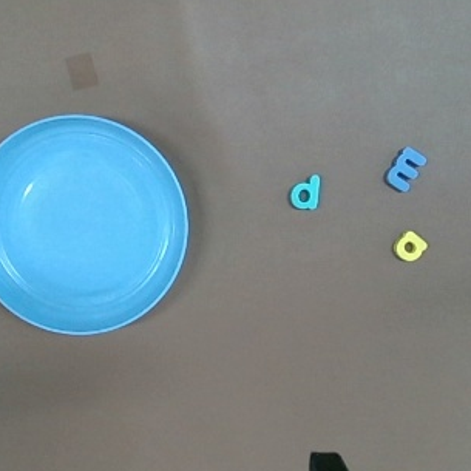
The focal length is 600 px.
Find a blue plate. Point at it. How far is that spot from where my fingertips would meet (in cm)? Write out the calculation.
Where the fingertips would meet: pixel (135, 466), depth ≈ 16.4 cm
Blue plate: pixel (77, 218), depth ≈ 55.3 cm
Forward = object depth − fingertip depth = 55.3 − 16.4 = 38.9 cm
Right of the fingertips ≈ -7.8 cm
Down from the fingertips ≈ -8.2 cm
Distance = √(forward² + right² + down²) = √(38.9² + (-7.8)² + (-8.2)²) = 40.5 cm
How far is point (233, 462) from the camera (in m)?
0.588
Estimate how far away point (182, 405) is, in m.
0.580
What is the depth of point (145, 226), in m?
0.552
